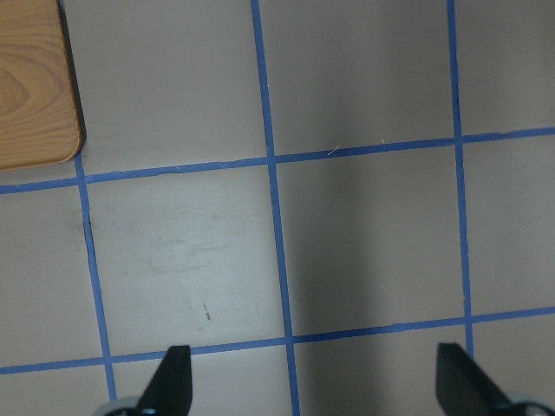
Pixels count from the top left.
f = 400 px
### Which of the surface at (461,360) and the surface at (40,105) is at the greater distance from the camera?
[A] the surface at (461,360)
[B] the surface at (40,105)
B

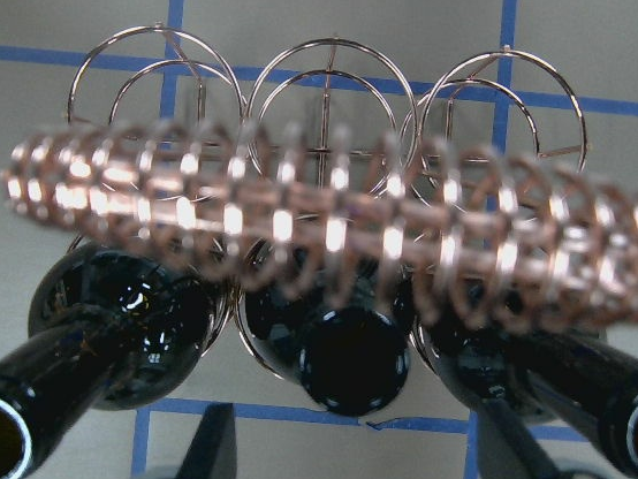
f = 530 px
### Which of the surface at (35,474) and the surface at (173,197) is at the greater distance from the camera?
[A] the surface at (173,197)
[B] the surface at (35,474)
B

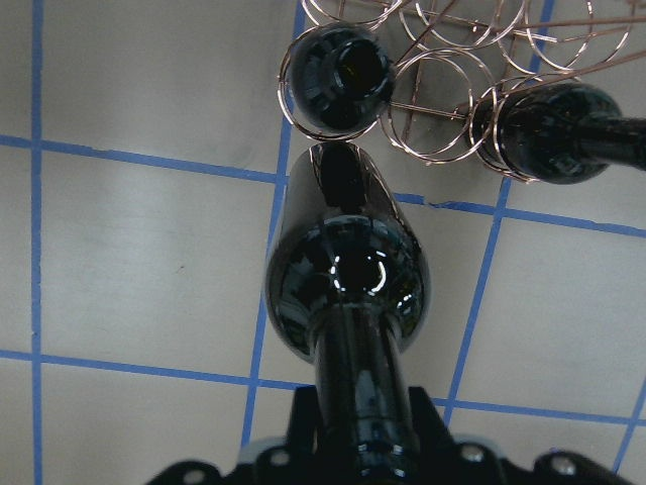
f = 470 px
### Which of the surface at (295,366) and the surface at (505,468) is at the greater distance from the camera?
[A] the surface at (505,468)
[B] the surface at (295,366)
B

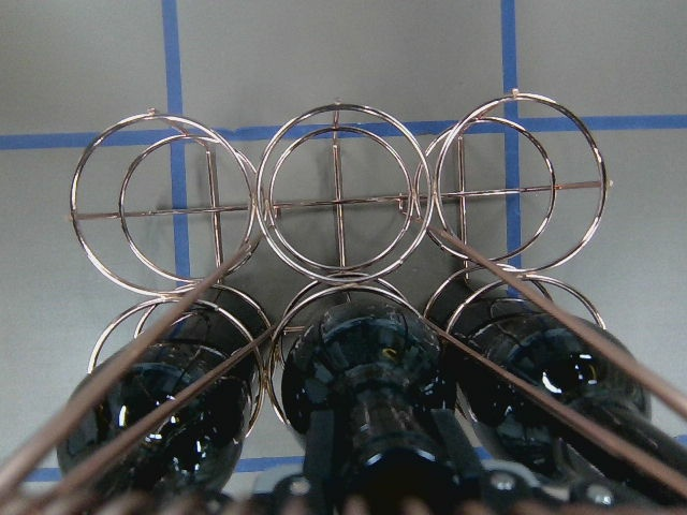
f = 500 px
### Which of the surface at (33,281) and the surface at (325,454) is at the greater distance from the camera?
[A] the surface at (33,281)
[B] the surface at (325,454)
A

